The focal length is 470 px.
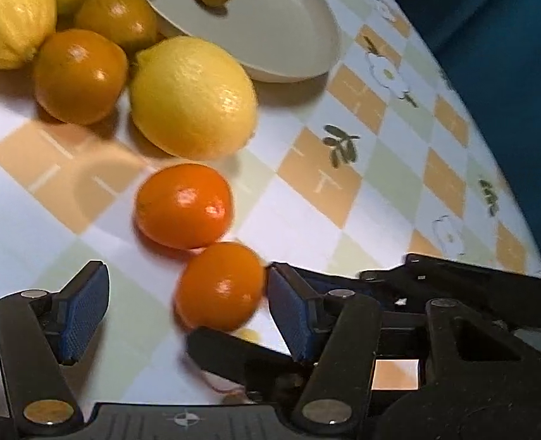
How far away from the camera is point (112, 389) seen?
170mm

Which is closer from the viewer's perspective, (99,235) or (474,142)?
(99,235)

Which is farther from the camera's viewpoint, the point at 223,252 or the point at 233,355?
the point at 223,252

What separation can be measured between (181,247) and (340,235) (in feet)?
0.392

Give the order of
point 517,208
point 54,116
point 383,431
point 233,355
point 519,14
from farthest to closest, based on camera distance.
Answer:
point 519,14 → point 517,208 → point 54,116 → point 233,355 → point 383,431

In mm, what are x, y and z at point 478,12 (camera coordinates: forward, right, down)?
(615, 324, -294)

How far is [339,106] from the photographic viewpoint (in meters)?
0.355

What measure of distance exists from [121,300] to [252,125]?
0.340 ft

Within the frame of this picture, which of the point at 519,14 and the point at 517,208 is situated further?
the point at 519,14

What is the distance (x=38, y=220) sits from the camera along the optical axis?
17.9 centimetres

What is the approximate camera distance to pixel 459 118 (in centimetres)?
50.5

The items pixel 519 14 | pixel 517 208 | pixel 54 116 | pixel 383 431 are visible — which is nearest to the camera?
pixel 383 431

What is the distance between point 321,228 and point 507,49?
0.488 meters

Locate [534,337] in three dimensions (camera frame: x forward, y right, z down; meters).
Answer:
(0.164, 0.106, 0.049)

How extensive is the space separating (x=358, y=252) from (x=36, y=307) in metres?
0.222

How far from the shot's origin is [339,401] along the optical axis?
0.067m

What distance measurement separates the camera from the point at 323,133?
1.069 ft

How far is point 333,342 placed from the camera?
8.7 centimetres

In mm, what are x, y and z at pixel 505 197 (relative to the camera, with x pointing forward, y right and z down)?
(489, 267, -17)

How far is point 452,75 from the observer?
0.662 metres

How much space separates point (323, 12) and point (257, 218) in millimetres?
210

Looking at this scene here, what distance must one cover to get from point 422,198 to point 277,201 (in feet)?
0.516

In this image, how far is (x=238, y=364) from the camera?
165 millimetres
